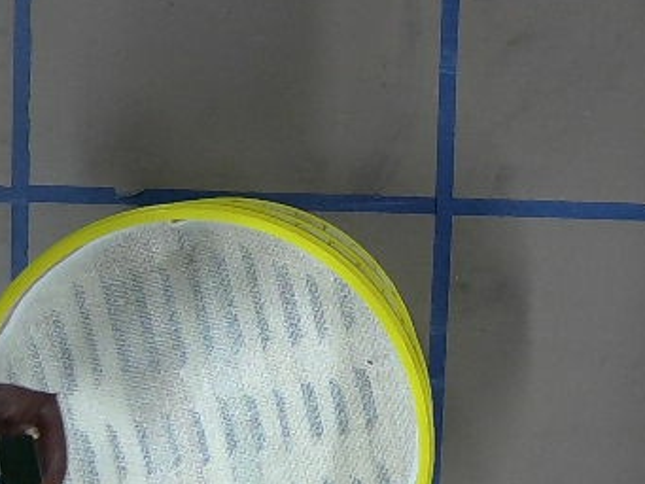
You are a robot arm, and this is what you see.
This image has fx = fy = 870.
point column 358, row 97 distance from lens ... 50.0cm
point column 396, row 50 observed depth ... 49.7cm
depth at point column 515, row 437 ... 51.4cm
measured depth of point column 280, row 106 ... 50.3cm
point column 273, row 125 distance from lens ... 50.4cm
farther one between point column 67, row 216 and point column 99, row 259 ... Point column 67, row 216
